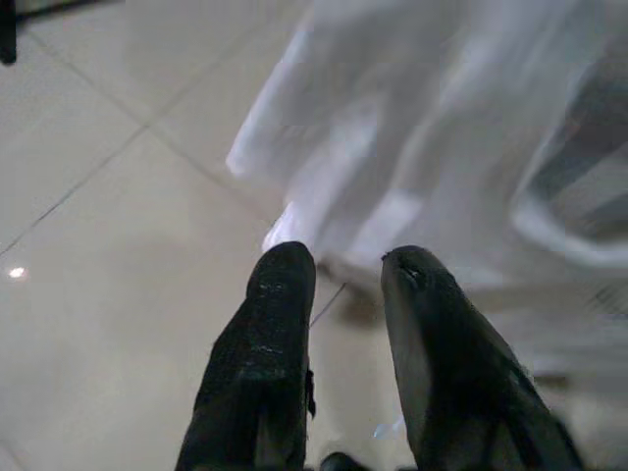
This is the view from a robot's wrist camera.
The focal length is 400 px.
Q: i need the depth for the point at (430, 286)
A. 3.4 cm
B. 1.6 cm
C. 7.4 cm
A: C
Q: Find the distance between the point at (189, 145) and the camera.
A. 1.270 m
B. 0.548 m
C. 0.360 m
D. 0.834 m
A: D
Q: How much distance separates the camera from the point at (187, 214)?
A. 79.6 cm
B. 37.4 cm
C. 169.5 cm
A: A
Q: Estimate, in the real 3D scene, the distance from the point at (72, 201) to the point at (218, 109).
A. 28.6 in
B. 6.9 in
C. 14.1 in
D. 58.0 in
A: C
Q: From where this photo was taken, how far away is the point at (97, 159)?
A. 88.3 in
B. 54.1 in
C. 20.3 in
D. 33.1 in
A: D
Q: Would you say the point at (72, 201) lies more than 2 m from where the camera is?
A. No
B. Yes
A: A
